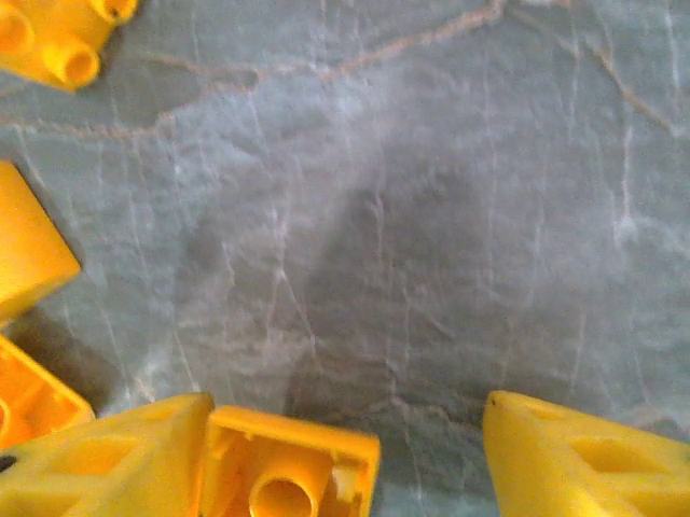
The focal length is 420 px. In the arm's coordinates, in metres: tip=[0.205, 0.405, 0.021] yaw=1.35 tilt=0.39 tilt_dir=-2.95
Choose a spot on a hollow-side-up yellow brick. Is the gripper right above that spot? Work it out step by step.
Hollow-side-up yellow brick: at (285, 474)
Where the gripper would land: (351, 413)
Offset right in the image ≈ -0.010 m
Offset up in the image ≈ -0.006 m
Image right, in the arm's axes = (cos(yaw), sin(yaw)) = (cos(1.35), sin(1.35)) = (0.219, 0.976)
Image up, in the arm's axes = (-sin(yaw), cos(yaw)) = (-0.976, 0.219)
Move = offset right * image right + offset up * image up = -0.010 * (0.219, 0.976) + (-0.006) * (-0.976, 0.219) = (0.004, -0.011) m
Target = tip + move = (0.205, 0.405) + (0.004, -0.011) = (0.209, 0.394) m
Distance to move = sqrt(0.004^2 + (-0.011)^2) = 0.012 m
Lined up (within 0.02 m)? 0.012 < 0.02, so yes
